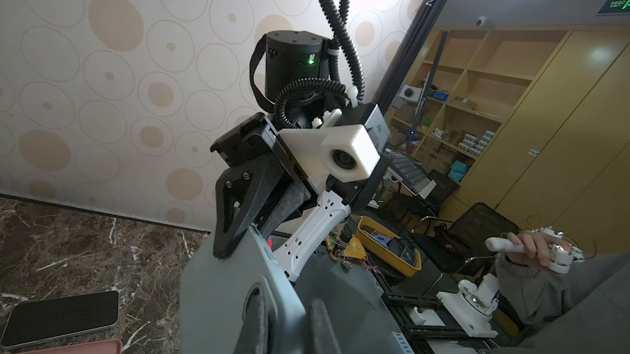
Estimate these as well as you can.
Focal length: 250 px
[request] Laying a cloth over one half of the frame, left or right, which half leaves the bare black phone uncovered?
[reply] right
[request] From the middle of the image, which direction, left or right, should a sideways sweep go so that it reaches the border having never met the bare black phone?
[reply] right
